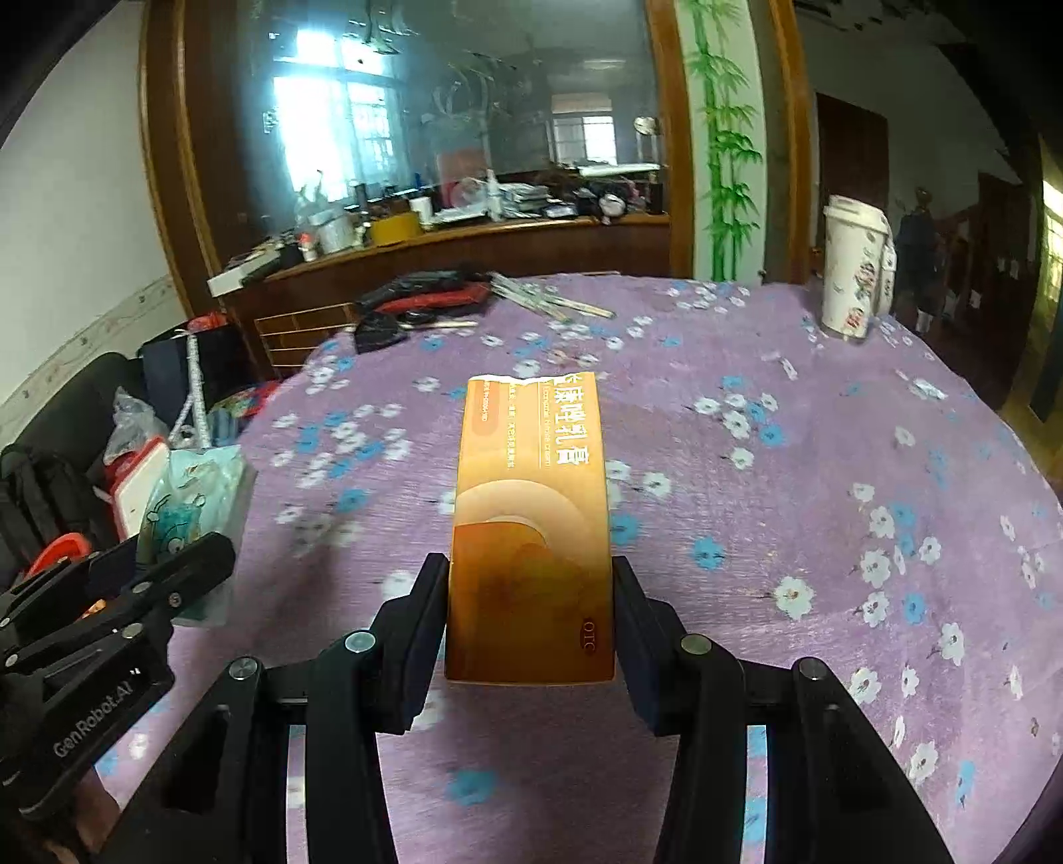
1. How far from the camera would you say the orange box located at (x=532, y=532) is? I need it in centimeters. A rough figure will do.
Approximately 11cm.
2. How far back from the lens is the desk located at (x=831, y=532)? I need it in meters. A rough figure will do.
Roughly 0.20m from the viewpoint.
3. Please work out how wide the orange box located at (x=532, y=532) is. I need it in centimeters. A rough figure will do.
Approximately 4cm.
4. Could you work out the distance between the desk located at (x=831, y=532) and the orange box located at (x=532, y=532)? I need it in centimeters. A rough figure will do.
~20cm
